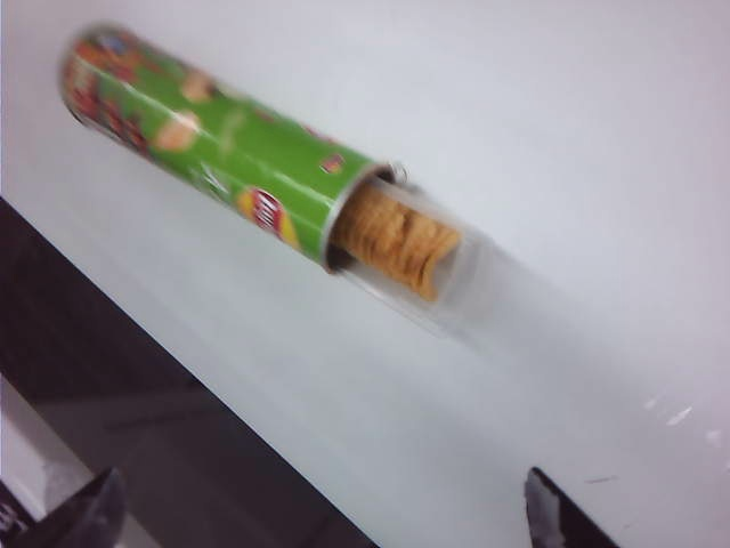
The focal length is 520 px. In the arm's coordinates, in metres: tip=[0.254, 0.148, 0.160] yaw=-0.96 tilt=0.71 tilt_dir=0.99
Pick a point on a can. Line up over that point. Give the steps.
Can: at (262, 162)
Spot straight below the gripper: (475, 371)
Offset right in the image: about -0.101 m
Offset up in the image: about 0.112 m
Image right, in the arm's axes = (cos(yaw), sin(yaw)) = (cos(-0.96), sin(-0.96)) = (0.574, -0.819)
Image up, in the arm's axes = (-sin(yaw), cos(yaw)) = (0.819, 0.574)
Move = offset right * image right + offset up * image up = -0.101 * (0.574, -0.819) + 0.112 * (0.819, 0.574) = (0.034, 0.147) m
New position = tip + move = (0.254, 0.148) + (0.034, 0.147) = (0.288, 0.295) m
Length of the move = sqrt(0.034^2 + 0.147^2) = 0.151 m
Lined up already (within 0.02 m)? 0.151 >= 0.02, so no
